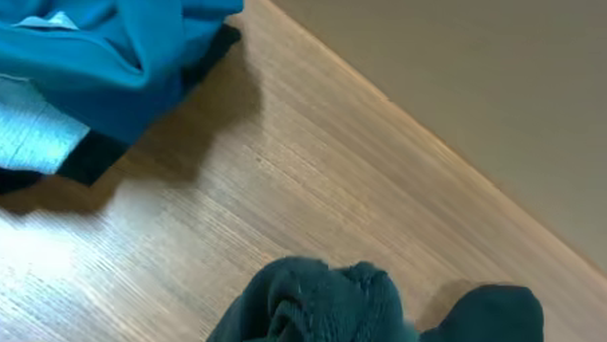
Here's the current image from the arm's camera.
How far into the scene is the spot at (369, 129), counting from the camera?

0.509 meters.

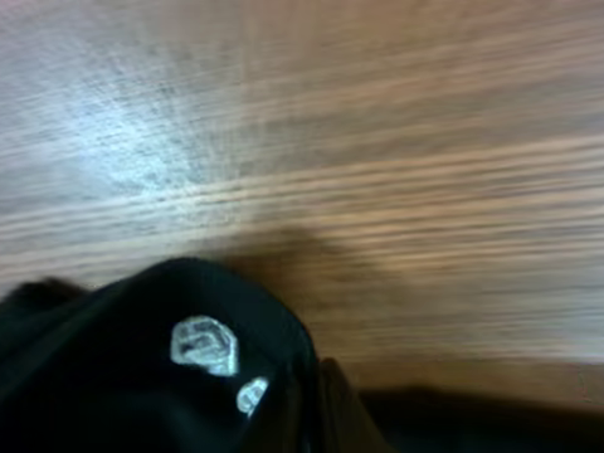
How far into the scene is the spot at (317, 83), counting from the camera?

0.099 meters.

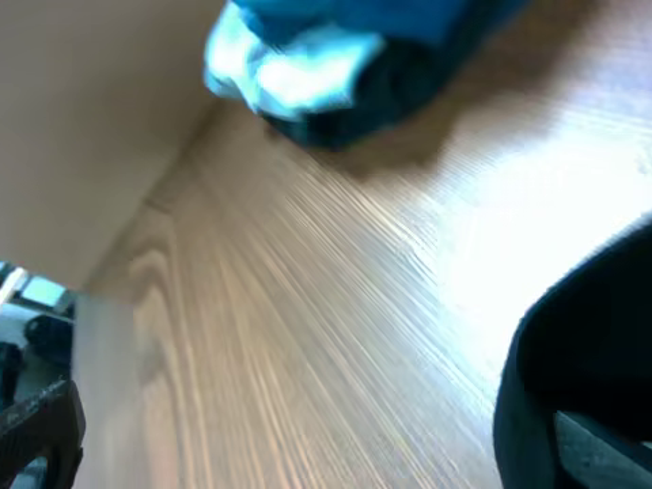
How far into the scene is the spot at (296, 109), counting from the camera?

0.306 meters.

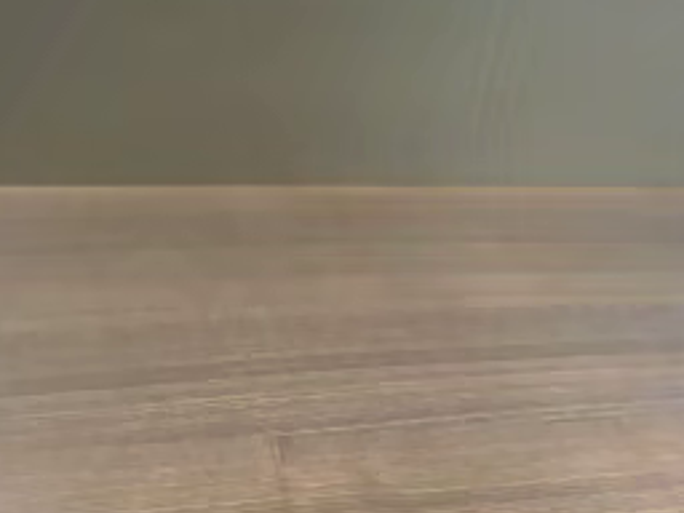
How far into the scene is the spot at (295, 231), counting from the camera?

0.569 meters.

